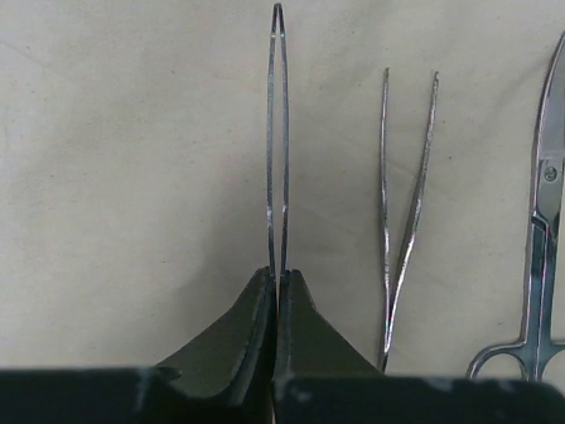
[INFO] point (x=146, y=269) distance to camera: 15.4 cm.
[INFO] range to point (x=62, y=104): 14.8 cm.
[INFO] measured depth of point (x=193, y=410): 4.2 cm.
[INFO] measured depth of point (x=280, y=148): 15.6 cm.
